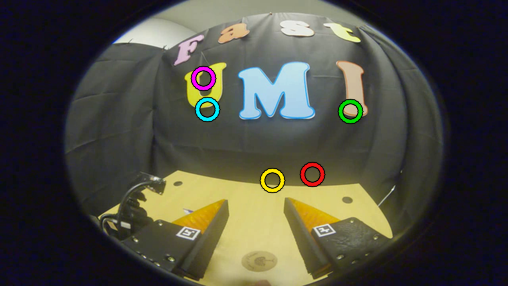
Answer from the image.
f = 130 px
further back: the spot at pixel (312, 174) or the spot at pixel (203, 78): the spot at pixel (203, 78)
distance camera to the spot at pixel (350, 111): 0.41 m
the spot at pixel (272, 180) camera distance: 0.64 m
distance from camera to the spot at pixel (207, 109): 0.69 m
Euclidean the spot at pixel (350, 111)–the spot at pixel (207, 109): 0.75 m
